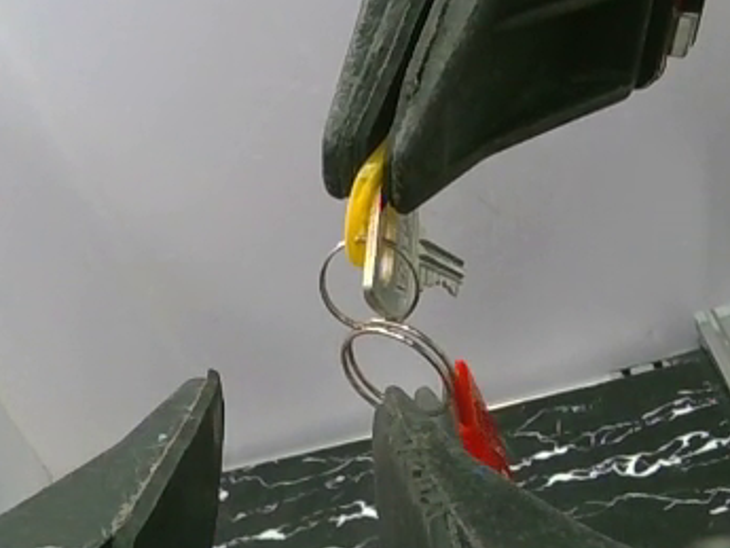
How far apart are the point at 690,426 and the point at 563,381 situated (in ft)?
0.586

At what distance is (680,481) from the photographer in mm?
643

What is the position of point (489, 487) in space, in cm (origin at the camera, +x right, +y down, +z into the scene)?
(1.4, 2.5, 9.5)

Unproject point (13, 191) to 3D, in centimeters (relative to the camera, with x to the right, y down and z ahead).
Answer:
(-34.0, -8.0, 78.2)

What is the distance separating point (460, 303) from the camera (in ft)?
2.696

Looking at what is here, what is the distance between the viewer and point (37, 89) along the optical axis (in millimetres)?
728

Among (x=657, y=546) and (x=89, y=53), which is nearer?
(x=657, y=546)

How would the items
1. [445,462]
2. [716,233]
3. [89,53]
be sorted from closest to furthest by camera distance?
[445,462] → [89,53] → [716,233]

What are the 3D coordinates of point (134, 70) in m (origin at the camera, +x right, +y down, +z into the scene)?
(-0.200, -0.176, 0.711)

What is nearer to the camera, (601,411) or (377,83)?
(377,83)

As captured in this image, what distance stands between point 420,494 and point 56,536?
0.129 ft

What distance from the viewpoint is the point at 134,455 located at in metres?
0.103

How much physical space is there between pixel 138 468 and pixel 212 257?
0.714 m

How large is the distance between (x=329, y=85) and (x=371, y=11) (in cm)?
57.2

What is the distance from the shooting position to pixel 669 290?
79.7 centimetres

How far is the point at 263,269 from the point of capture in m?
0.802

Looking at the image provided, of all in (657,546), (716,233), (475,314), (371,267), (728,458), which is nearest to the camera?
(371,267)

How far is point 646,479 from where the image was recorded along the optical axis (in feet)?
2.156

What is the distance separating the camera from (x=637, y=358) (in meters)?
0.837

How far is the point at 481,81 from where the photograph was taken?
5.90 inches

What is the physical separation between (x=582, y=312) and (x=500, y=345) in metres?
0.086

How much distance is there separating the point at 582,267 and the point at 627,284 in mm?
46

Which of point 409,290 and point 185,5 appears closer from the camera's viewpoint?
point 409,290
